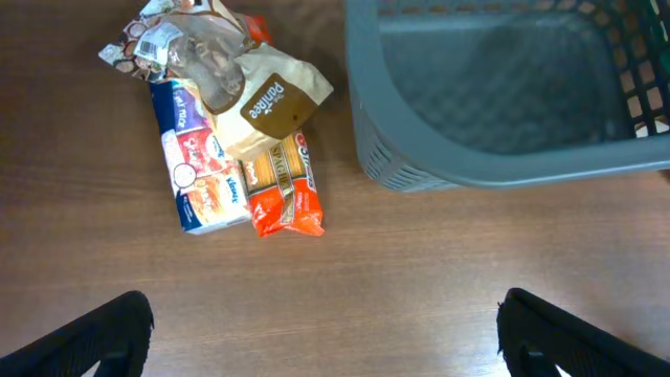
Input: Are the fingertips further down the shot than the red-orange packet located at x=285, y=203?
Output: Yes.
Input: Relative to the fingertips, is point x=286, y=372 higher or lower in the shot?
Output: Lower.
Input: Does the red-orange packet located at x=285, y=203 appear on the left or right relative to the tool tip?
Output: Left.
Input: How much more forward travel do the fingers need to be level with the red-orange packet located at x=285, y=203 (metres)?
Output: 0.267 m.
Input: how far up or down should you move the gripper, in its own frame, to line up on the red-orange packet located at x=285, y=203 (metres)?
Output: 0.111 m down.
